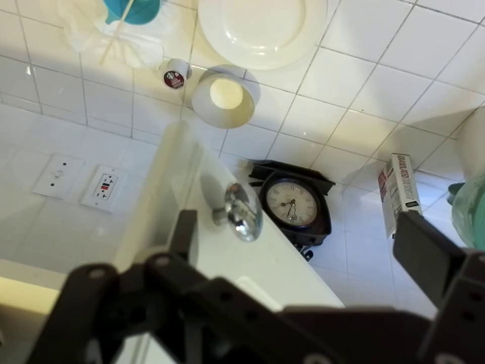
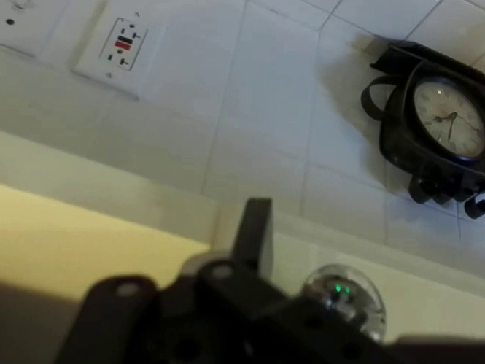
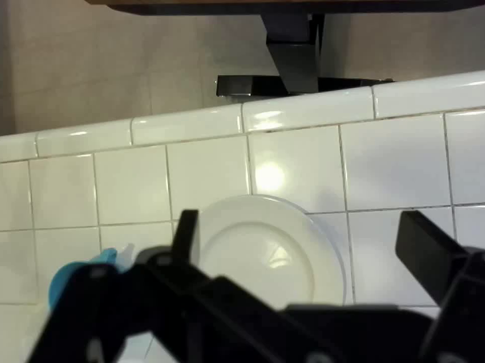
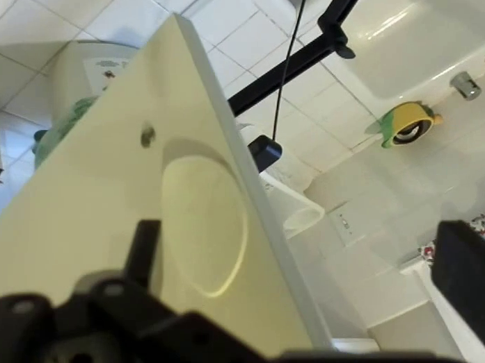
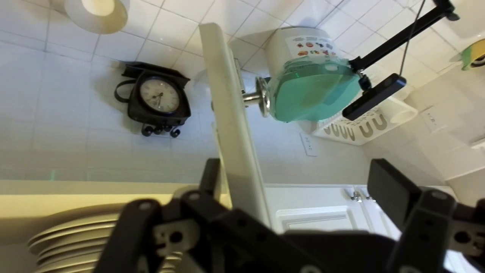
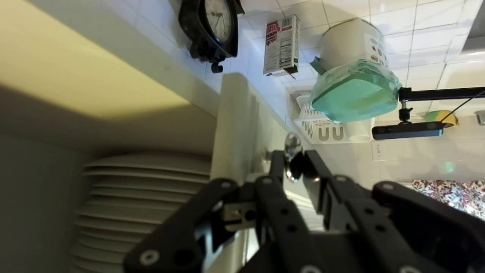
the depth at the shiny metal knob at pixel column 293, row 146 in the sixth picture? 0.174 meters
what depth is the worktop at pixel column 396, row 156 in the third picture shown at 0.430 meters
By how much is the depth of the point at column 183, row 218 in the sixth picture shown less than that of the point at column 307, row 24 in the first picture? 0.526 meters
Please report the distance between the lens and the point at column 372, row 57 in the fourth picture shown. 1.156 meters
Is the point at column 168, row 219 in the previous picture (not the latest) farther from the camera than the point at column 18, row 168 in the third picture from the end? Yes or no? no
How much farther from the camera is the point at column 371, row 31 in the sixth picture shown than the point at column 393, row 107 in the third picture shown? 0.355 meters
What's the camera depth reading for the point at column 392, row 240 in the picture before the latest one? 0.091 meters
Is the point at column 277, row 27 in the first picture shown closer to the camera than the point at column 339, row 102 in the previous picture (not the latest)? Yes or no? yes
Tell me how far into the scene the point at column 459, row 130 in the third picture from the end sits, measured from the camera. 1.343 meters
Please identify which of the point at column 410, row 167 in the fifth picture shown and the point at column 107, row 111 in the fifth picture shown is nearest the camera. the point at column 107, row 111 in the fifth picture shown
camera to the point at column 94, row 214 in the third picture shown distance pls 0.515 meters
